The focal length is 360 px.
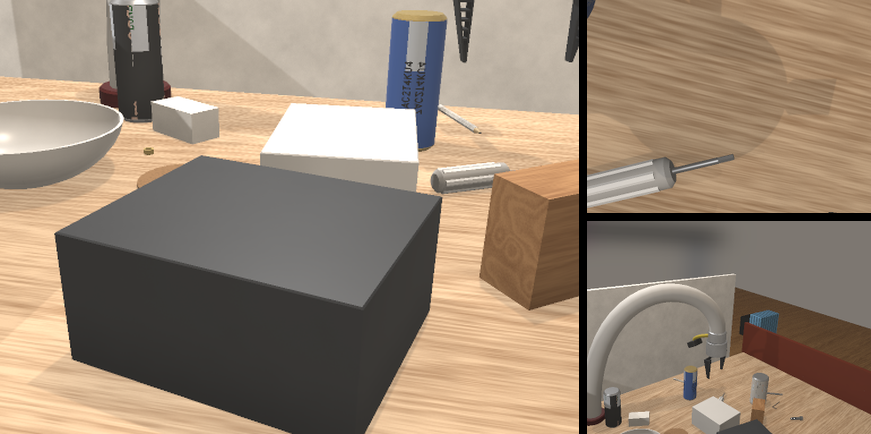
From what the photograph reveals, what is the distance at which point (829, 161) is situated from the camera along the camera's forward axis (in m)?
0.251

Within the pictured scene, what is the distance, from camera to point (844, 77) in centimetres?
22.1

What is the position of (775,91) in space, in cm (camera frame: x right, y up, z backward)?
(2.8, 0.9, -22.1)

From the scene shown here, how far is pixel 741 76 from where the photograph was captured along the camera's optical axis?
0.704 feet

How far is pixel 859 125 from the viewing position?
0.239 meters

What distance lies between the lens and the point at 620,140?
9.01 inches

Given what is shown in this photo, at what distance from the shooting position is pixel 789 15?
199 millimetres

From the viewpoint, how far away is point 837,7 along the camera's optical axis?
0.200 m

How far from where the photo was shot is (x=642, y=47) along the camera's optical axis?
200 mm

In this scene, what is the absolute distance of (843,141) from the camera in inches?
9.59
